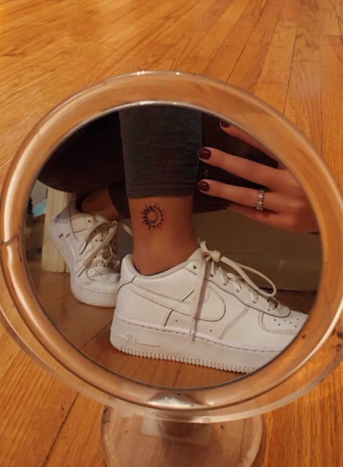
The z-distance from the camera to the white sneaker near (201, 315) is 97.6 cm.
